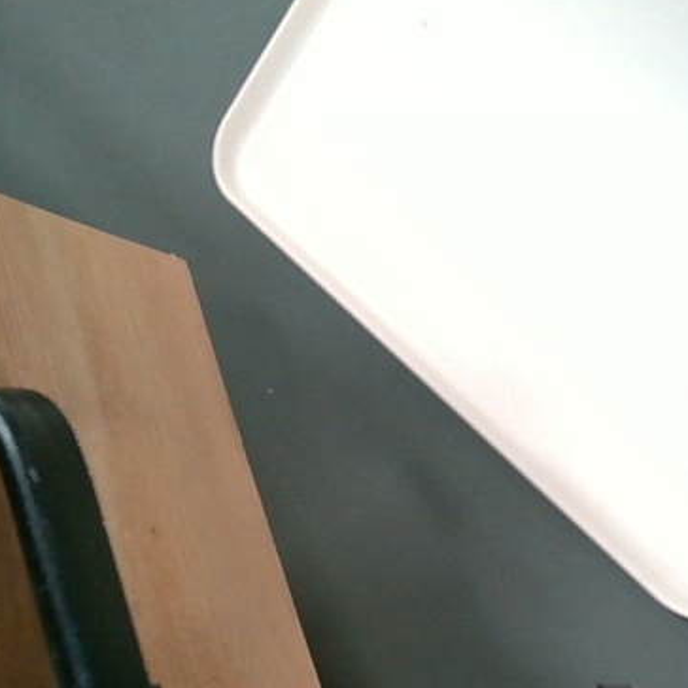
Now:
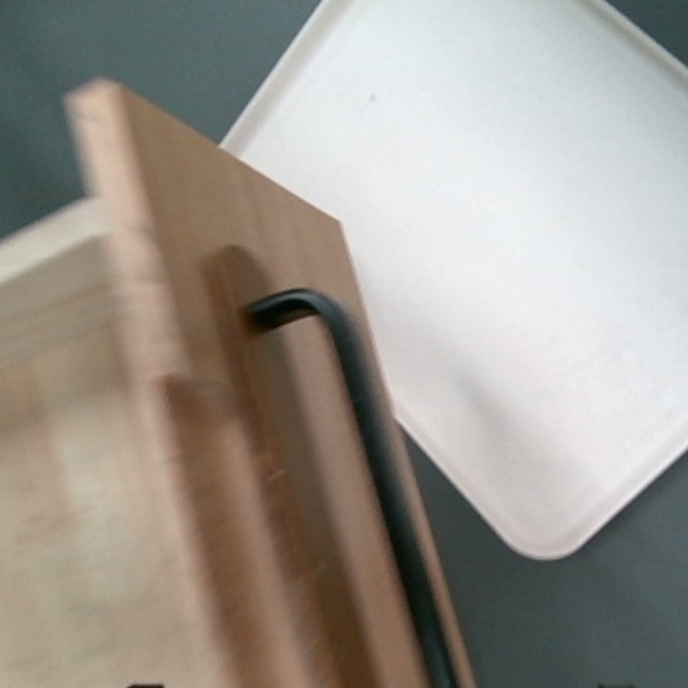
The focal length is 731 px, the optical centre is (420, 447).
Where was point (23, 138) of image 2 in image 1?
out of view
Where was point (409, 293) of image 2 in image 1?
[494, 275]
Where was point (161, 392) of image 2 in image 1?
moved
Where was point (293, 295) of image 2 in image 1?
moved
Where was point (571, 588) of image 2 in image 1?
out of view
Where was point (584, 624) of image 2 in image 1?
out of view
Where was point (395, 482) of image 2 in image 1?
moved
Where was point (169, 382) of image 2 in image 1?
moved
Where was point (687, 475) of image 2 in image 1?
out of view
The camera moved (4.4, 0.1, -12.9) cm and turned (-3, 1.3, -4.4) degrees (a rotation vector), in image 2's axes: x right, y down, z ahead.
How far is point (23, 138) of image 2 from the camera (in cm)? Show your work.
Match in image 1: out of view, so can't triangulate
Estimated depth ≈ 62.1 cm
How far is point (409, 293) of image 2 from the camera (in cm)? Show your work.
Match in image 1: (494, 275)
Lens distortion: small
Corrected for the turn = (494, 275) rotated by (3, -1.3, 4.4) degrees = (493, 240)
Parallax in x = 493 - 409 = 84 px
Pixels from centre = 493 - 420 = 73 px
Depth = (focal length · move right - pixels from centre · move ahead) / parallax = (731 · 4.4 - 73 · (-12.9)) / 84 = (3216.4 - (-941.7)) / 84 = 4158.1 / 84 = 49.5 cm
